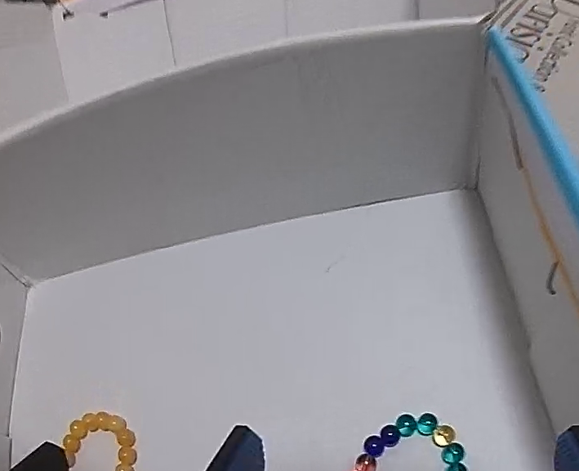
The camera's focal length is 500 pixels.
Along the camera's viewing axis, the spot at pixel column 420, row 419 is 22.0 centimeters out.
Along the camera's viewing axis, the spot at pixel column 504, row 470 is 20.0 centimeters out.
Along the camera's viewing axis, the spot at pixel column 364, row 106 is 25.3 centimeters out.
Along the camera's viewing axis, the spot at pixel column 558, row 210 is 16.1 centimeters out.
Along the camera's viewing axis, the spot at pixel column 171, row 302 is 30.6 centimeters out.
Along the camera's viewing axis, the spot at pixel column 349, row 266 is 28.8 centimeters out.
